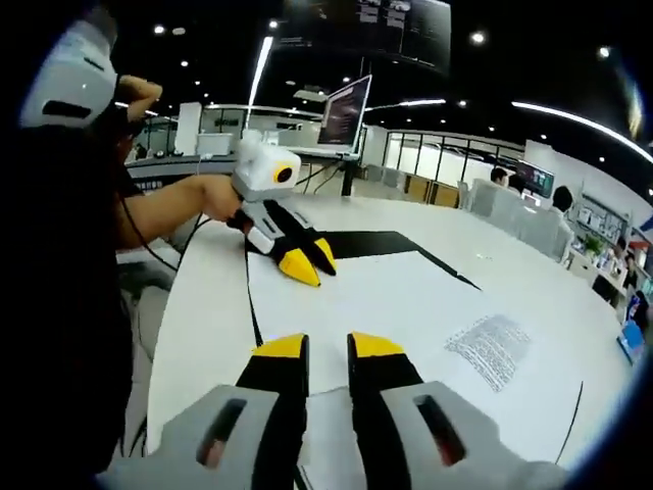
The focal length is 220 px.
which one closer to camera, the spot at x=295, y=305 or the spot at x=268, y=197?
=> Of the two, the spot at x=295, y=305 and the spot at x=268, y=197, the one nearest the camera is the spot at x=295, y=305.
What's the distance from my viewpoint to the spot at x=410, y=218?
=> The camera sees the spot at x=410, y=218 at a depth of 24.2 inches.
Can you tell how far the spot at x=494, y=136 is from the camera?
=> Relative to the camera, the spot at x=494, y=136 sits at a depth of 145.5 inches.
Checking: how far is the spot at x=473, y=208 from my camera right now?
=> The depth of the spot at x=473, y=208 is 52.4 inches.
The spot at x=433, y=312 or the spot at x=170, y=303: which one is nearer the camera?
=> Of the two, the spot at x=433, y=312 and the spot at x=170, y=303, the one nearest the camera is the spot at x=170, y=303.
Measure the spot at x=410, y=218 to the spot at x=268, y=197, straight line.
=> Measured in 3D, the distance from the spot at x=410, y=218 to the spot at x=268, y=197 is 18.9 inches.
